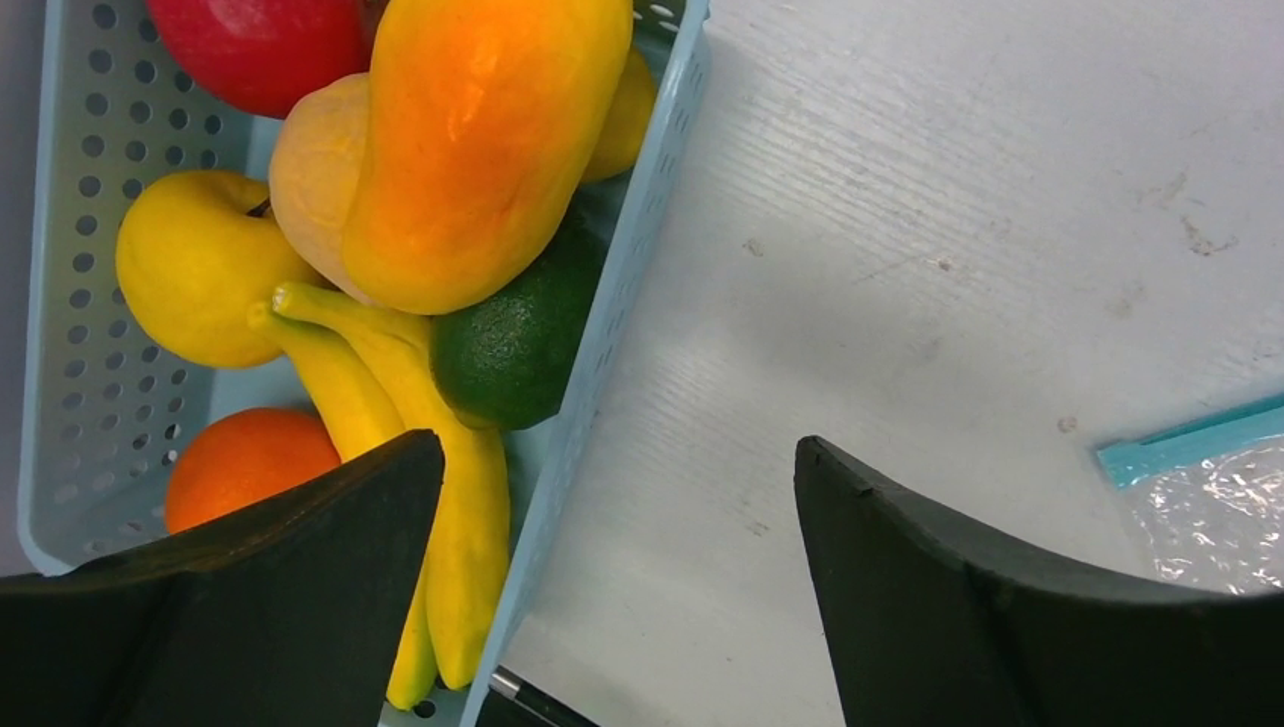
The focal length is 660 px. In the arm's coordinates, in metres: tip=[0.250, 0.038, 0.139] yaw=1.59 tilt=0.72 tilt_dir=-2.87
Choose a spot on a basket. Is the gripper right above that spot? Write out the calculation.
Basket: at (118, 405)
Going straight down, the gripper lands at: (696, 352)
Error right in the picture ≈ -0.251 m
Error up in the picture ≈ -0.025 m
Picture right, in the arm's axes = (cos(yaw), sin(yaw)) = (cos(1.59), sin(1.59)) = (-0.019, 1.000)
Picture up, in the arm's axes = (-sin(yaw), cos(yaw)) = (-1.000, -0.019)
Move = error right · picture right + error up · picture up = -0.251 · (-0.019, 1.000) + (-0.025) · (-1.000, -0.019) = (0.030, -0.251) m
New position = tip + move = (0.250, 0.038) + (0.030, -0.251) = (0.280, -0.213) m
Length of the move = √(0.030² + (-0.251)²) = 0.253 m
Lined up (within 0.02 m)? 0.253 ≥ 0.02, so no
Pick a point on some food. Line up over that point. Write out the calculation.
Food: at (497, 71)
Going straight down, the gripper lands at: (696, 352)
Error right in the picture ≈ -0.031 m
Error up in the picture ≈ 0.085 m
Picture right, in the arm's axes = (cos(yaw), sin(yaw)) = (cos(1.59), sin(1.59)) = (-0.019, 1.000)
Picture up, in the arm's axes = (-sin(yaw), cos(yaw)) = (-1.000, -0.019)
Move = error right · picture right + error up · picture up = -0.031 · (-0.019, 1.000) + 0.085 · (-1.000, -0.019) = (-0.084, -0.033) m
New position = tip + move = (0.250, 0.038) + (-0.084, -0.033) = (0.166, 0.005) m
Length of the move = √((-0.084)² + (-0.033)²) = 0.090 m
Lined up to begin with (within 0.02 m)? 0.090 ≥ 0.02, so no
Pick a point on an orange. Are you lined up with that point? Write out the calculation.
Orange: at (261, 453)
Going straight down, the gripper lands at: (696, 352)
Error right in the picture ≈ -0.171 m
Error up in the picture ≈ -0.040 m
Picture right, in the arm's axes = (cos(yaw), sin(yaw)) = (cos(1.59), sin(1.59)) = (-0.019, 1.000)
Picture up, in the arm's axes = (-sin(yaw), cos(yaw)) = (-1.000, -0.019)
Move = error right · picture right + error up · picture up = -0.171 · (-0.019, 1.000) + (-0.040) · (-1.000, -0.019) = (0.043, -0.170) m
New position = tip + move = (0.250, 0.038) + (0.043, -0.170) = (0.293, -0.132) m
Length of the move = √(0.043² + (-0.170)²) = 0.175 m
Lined up (within 0.02 m)? 0.175 ≥ 0.02, so no
